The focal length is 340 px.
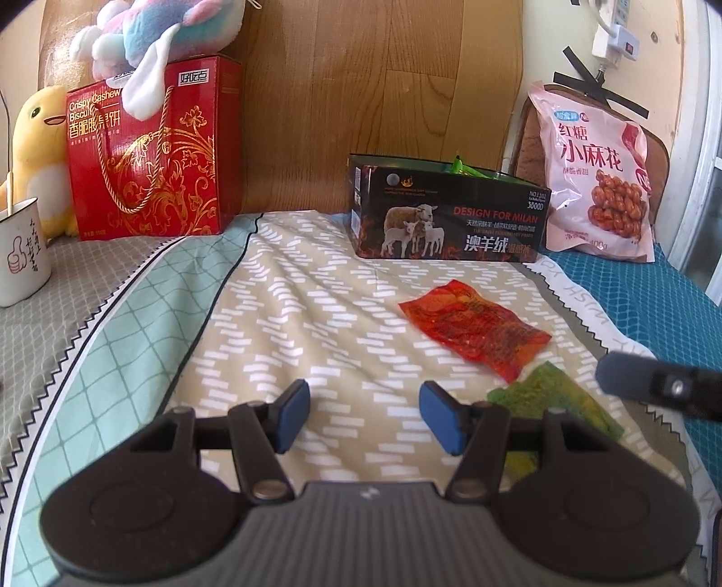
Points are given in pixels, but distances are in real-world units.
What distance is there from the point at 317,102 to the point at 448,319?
31.2 centimetres

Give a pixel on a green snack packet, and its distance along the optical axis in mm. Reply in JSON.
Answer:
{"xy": [553, 399], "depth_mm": 162}

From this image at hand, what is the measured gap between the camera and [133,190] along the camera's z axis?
281 millimetres

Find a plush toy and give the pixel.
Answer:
(149, 40)

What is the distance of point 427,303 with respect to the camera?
0.229 m

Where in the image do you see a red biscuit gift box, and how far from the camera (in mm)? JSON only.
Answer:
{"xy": [150, 151], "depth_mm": 263}

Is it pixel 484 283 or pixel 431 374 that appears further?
pixel 484 283

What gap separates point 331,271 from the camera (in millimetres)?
265

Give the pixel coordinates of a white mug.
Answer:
[20, 254]

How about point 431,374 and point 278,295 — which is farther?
point 278,295

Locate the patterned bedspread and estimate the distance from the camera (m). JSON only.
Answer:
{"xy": [289, 316], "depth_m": 0.204}

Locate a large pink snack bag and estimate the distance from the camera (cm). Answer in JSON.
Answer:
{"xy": [598, 176], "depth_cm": 32.3}

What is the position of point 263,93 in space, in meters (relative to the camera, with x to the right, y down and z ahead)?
(-0.128, -0.263, 0.332)

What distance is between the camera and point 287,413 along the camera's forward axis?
0.104 m

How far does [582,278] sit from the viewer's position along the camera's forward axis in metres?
0.293

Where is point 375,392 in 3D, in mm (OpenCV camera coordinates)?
(3, 40, 162)

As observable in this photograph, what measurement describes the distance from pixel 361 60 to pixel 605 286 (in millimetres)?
373

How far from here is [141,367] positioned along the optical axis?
5.77 inches

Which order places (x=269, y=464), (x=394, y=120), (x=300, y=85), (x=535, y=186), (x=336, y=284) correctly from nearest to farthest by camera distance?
(x=269, y=464)
(x=336, y=284)
(x=535, y=186)
(x=300, y=85)
(x=394, y=120)

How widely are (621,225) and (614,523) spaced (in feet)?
1.389

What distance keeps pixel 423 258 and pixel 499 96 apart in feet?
0.854

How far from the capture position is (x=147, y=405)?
12.7 centimetres

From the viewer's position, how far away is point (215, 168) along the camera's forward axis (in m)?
0.291
